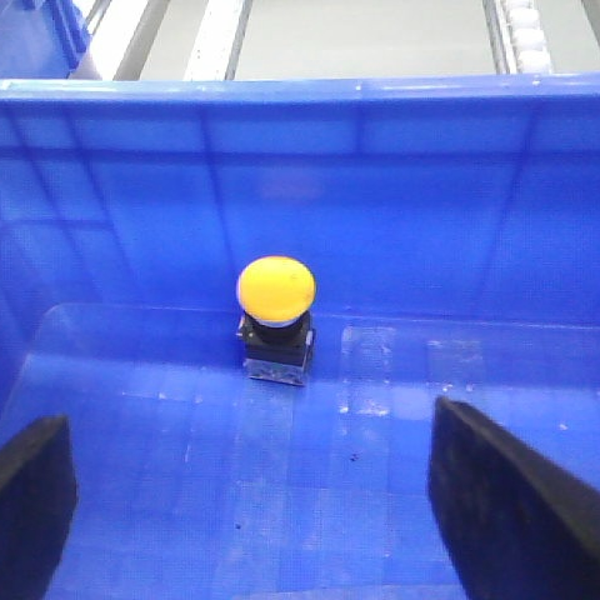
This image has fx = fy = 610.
- Which way should the end effector shift to line up with the yellow button at pixel (274,286), left or right?
- Right
- How far off is the yellow button at pixel (274,286) from whoever took this picture?
- 0.302m
